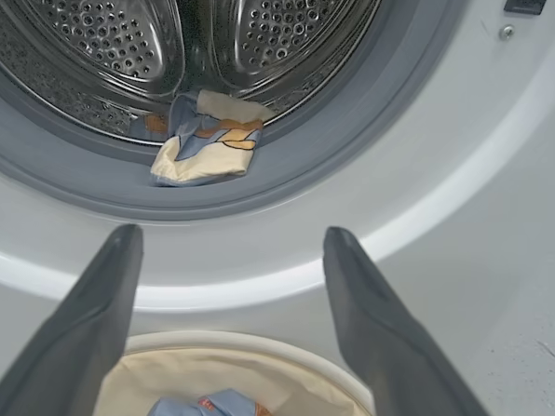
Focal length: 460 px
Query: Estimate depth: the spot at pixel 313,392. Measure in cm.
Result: 38.0 cm
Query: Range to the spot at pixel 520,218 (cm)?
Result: 33.7 cm
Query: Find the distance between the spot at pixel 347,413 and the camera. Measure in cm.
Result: 36.3 cm
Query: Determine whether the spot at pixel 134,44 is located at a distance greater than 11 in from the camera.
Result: yes
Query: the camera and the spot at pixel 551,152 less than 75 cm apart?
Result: yes
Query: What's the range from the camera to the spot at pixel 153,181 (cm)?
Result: 32.2 cm
